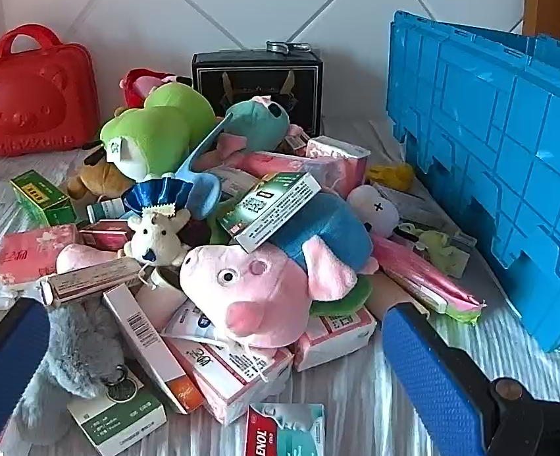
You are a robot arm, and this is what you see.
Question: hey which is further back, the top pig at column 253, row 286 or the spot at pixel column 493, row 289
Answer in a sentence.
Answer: Between the spot at pixel column 493, row 289 and the top pig at column 253, row 286, the one that lies farther from the camera is the spot at pixel column 493, row 289.

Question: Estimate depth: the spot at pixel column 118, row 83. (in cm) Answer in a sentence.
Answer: In this image, the depth of the spot at pixel column 118, row 83 is roughly 88 cm.

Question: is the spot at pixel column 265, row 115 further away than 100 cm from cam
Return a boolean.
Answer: false

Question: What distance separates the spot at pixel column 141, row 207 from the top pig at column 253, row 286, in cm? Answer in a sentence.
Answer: The distance separating the spot at pixel column 141, row 207 and the top pig at column 253, row 286 is roughly 17 cm.

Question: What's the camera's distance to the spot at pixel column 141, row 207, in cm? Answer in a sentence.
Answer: From the viewpoint of this photo, the spot at pixel column 141, row 207 is 42 cm away.

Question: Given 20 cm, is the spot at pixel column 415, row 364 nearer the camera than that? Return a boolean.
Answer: true

